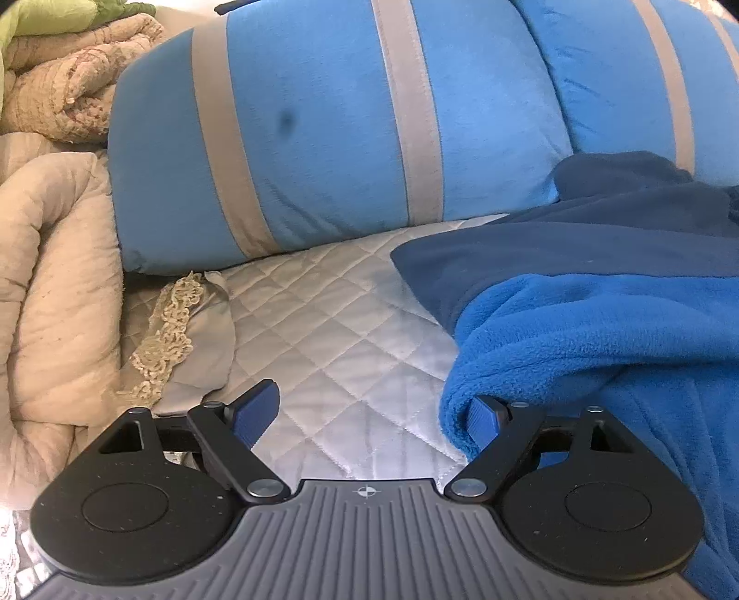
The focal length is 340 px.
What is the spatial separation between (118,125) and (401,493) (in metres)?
0.45

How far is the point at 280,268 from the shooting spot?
36.2 cm

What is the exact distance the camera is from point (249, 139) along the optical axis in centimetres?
29.7

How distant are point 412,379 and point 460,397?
10.3 centimetres

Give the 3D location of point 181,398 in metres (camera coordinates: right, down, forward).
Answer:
(-0.154, 0.073, 0.251)

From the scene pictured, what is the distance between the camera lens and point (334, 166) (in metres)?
0.31

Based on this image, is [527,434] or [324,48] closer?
[527,434]

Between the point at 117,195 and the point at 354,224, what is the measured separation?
280 mm

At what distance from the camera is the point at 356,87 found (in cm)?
28.1

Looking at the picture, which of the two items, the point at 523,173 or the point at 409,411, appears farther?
the point at 523,173

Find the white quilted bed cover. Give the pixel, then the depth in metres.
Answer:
[314,323], 0.289 metres

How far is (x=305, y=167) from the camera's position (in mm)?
313

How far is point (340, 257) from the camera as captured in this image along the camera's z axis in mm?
351

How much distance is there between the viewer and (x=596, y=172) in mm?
277

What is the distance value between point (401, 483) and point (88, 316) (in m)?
0.34

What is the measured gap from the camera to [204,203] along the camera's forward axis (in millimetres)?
319

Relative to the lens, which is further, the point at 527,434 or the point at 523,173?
the point at 523,173

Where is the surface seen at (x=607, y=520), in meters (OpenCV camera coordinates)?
(0.046, 0.040, 0.044)
